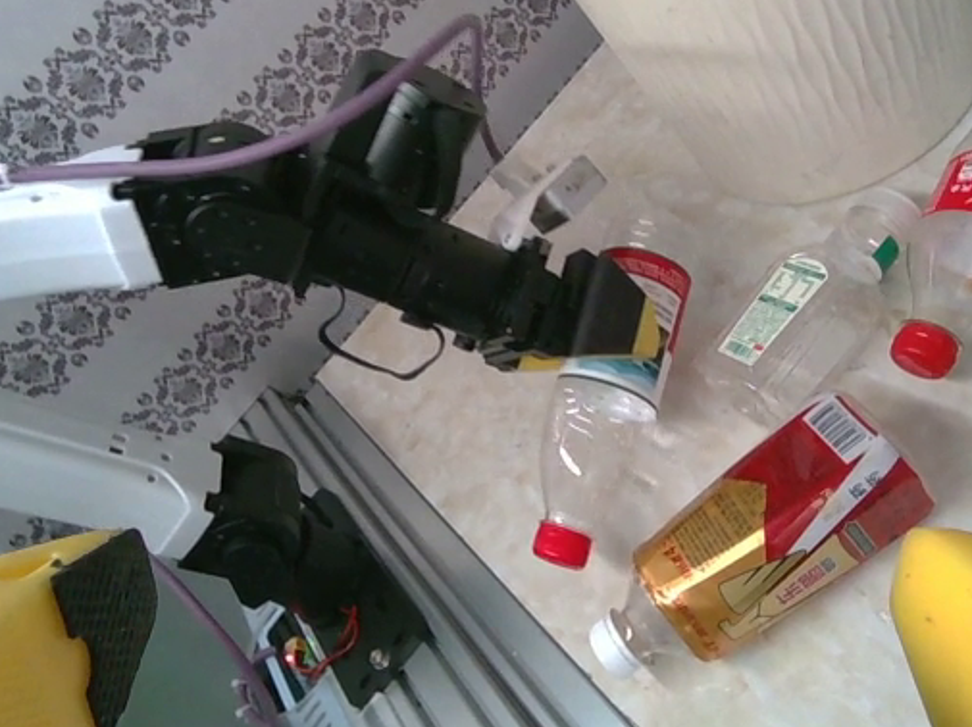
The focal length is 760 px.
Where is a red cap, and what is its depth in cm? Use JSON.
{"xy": [562, 543], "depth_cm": 42.0}
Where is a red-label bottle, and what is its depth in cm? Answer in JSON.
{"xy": [599, 420], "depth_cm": 44.2}
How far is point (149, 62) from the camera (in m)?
0.697
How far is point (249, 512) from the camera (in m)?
0.482
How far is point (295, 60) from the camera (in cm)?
76.9
